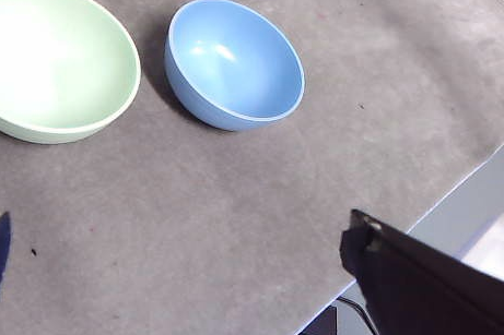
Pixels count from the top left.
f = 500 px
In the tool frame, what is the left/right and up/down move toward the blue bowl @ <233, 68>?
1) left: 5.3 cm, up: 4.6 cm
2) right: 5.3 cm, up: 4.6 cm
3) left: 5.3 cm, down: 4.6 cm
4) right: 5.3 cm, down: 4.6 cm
4)

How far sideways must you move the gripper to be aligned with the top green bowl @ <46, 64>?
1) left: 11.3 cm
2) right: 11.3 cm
1)

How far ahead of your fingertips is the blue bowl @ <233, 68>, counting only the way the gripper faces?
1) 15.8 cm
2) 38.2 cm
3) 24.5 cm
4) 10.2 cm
2)

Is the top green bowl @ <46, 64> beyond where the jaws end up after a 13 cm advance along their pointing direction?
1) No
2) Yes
2)

